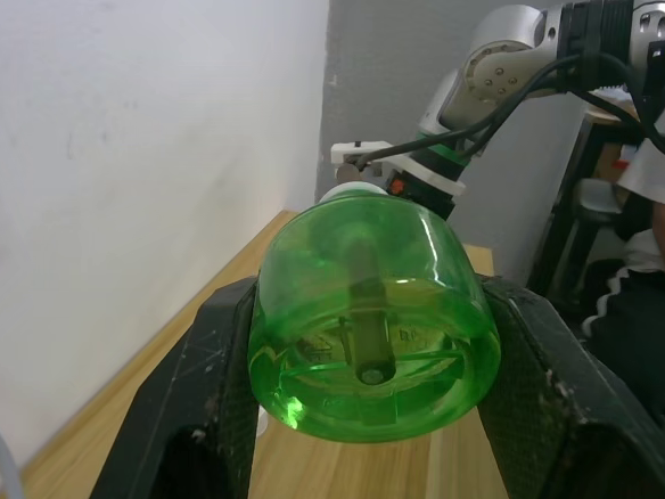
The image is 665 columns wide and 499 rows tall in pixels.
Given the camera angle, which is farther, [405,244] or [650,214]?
[650,214]

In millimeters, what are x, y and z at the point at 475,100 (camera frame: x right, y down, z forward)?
(102, -107, 323)

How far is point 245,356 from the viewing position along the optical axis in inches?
2.90

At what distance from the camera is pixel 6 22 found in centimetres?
22.0

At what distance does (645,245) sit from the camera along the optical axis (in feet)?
3.061

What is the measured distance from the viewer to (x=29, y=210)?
249mm

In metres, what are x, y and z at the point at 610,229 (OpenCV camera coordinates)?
(0.577, -0.042, 0.939)

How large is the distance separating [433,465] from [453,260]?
252mm

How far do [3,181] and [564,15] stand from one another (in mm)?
340

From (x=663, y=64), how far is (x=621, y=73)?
2.2 centimetres

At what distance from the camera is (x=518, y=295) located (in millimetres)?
76

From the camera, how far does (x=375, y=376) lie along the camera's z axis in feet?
0.248

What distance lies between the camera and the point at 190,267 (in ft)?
1.406

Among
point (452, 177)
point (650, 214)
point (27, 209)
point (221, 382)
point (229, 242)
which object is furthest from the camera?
point (650, 214)

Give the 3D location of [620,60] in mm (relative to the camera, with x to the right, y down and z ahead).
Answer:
(173, -113, 271)

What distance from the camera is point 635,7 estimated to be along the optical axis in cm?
26.5

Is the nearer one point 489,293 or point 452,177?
point 489,293

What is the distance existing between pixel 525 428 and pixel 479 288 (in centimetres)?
2.3

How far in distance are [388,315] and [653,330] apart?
1.037m

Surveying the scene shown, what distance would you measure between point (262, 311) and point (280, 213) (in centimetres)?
57.4

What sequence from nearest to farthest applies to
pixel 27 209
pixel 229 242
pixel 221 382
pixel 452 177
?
pixel 221 382 < pixel 27 209 < pixel 452 177 < pixel 229 242

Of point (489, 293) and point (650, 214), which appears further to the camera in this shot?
point (650, 214)

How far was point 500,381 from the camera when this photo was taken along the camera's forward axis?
75mm
